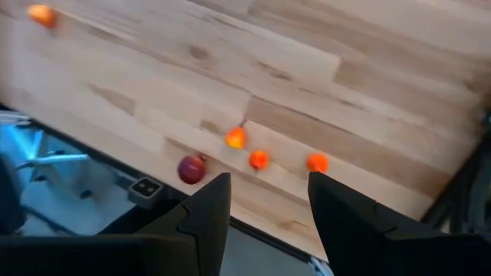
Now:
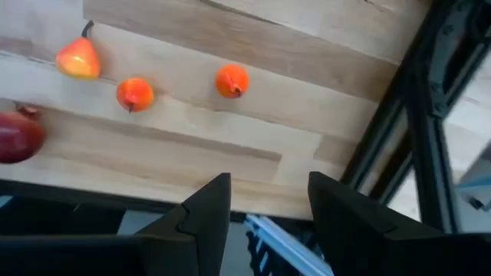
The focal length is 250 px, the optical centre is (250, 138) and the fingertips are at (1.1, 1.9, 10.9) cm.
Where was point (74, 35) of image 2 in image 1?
[235, 124]
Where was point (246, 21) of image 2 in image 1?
[332, 129]
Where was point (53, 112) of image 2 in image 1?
[212, 160]
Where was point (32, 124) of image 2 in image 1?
[202, 165]
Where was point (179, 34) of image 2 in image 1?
[290, 131]
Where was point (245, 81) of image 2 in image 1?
[326, 165]
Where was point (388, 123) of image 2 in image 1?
[439, 217]
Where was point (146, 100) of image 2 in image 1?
[264, 165]
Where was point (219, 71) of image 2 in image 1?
[309, 155]
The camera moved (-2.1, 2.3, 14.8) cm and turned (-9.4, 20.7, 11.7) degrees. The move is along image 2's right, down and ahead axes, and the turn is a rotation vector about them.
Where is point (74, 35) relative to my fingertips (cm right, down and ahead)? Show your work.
Match in image 1: (235, 124)
Lens distortion: small
Without the rotation = (235, 124) rotated by (9.4, -20.7, -11.7) degrees = (129, 92)
Disparity in y = 92 - 35 = 57 px
Pixels from centre = 92 - 138 = -46 px
Depth = (focal length * move down - pixels from centre * move ahead) / disparity = (250 * 2.3 - (-46) * 14.8) / 57 = (575 - (-680.8)) / 57 = 1255.8 / 57 = 22.0 cm
Right of the camera: about -15.8 cm
Down from the camera: about -9.2 cm
Offset = (right, down, depth) - fingertips = (-15.8, -9.2, 22.0) - (1.1, 1.9, 10.9) = (-16.9, -11.1, 11.1) cm
Would the fingertips close on that exact spot? no
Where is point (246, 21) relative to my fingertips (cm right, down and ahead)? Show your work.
Match in image 1: (332, 129)
Lens distortion: small
Without the rotation = (332, 129) rotated by (9.4, -20.7, -11.7) degrees = (233, 82)
Disparity in y = 82 - 21 = 61 px
Pixels from centre = 82 - 138 = -56 px
Depth = (focal length * move down - pixels from centre * move ahead) / disparity = (250 * 2.3 - (-56) * 14.8) / 61 = (575 - (-828.8)) / 61 = 1403.8 / 61 = 23.0 cm
Right of the camera = (x - centre x) * depth / focal length = (246 - 250) * 23.0 / 250 = -0.4 cm
Down from the camera = (y - centre y) * depth / focal length = (21 - 138) * 23.0 / 250 = -10.8 cm
Offset = (right, down, depth) - fingertips = (-0.4, -10.8, 23.0) - (1.1, 1.9, 10.9) = (-1.5, -12.7, 12.1) cm
Would the fingertips close on that exact spot? no
